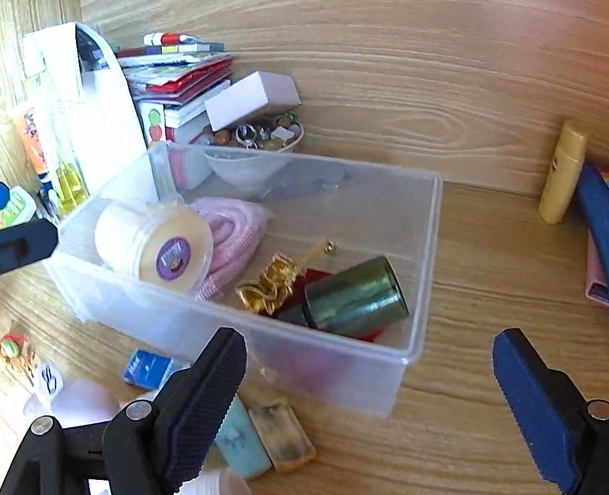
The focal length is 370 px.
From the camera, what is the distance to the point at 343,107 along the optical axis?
0.38 meters

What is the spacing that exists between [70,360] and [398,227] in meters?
0.28

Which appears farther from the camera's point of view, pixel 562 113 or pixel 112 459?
pixel 562 113

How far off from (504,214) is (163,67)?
37.2 cm

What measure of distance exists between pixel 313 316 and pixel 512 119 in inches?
11.00

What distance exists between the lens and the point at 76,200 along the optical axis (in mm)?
394

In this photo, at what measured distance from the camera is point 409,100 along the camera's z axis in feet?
1.13

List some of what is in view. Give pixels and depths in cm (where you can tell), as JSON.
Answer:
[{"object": "yellow bottle", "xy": [564, 172], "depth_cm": 27.3}, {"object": "cream jar", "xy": [157, 248], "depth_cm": 20.8}, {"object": "clear plastic bin", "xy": [422, 260]}, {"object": "gold trinket", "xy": [268, 287], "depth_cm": 25.0}, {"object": "dark green bottle", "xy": [356, 299], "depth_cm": 20.6}]

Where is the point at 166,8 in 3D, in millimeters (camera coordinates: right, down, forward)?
(-184, -286, 369)

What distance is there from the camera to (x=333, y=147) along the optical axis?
1.337 feet

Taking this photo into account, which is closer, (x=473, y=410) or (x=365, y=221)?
(x=473, y=410)

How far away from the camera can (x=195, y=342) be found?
20.6 centimetres

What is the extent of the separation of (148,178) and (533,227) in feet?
1.21

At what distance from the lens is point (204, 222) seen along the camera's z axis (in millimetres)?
235

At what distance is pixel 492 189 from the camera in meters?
0.36

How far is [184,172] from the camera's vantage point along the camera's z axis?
34.0cm

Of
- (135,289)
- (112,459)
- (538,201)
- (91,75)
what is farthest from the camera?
(538,201)

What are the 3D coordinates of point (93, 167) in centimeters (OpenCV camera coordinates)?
(-25.8, -9.2, 39.1)
